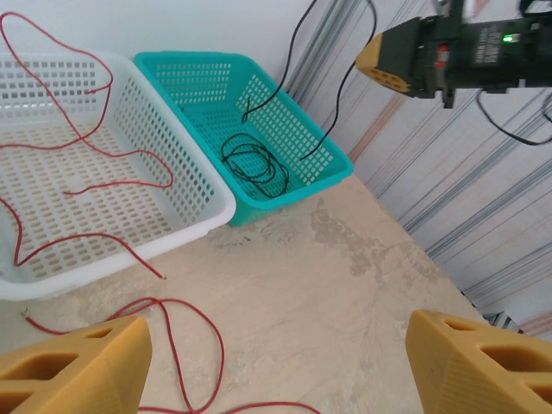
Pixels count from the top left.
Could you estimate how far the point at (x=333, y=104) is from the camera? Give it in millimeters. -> It's 864 millimeters away.
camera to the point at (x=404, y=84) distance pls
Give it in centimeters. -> Close to 33.1 centimeters.
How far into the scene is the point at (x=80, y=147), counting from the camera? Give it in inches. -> About 19.8 inches from the camera.
